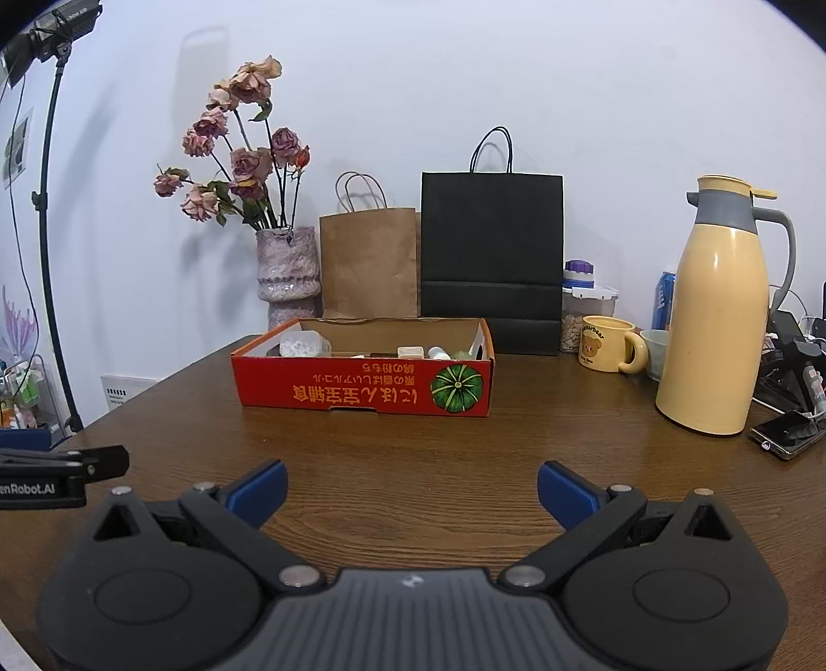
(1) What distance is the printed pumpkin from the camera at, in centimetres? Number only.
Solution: 43.2
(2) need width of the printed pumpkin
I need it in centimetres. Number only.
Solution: 5.9
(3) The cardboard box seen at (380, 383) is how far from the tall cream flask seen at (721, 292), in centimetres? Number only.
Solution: 41.3
